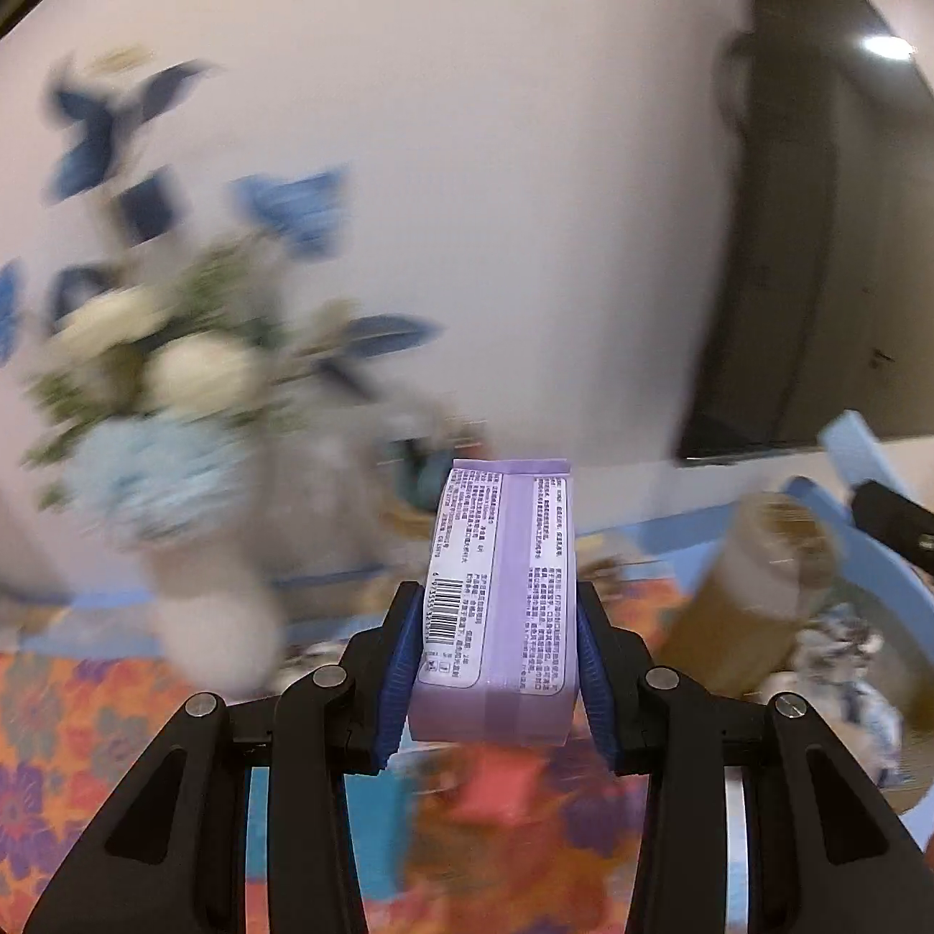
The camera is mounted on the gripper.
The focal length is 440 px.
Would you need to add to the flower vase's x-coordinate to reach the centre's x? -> yes
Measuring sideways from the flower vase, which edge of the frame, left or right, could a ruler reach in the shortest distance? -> left
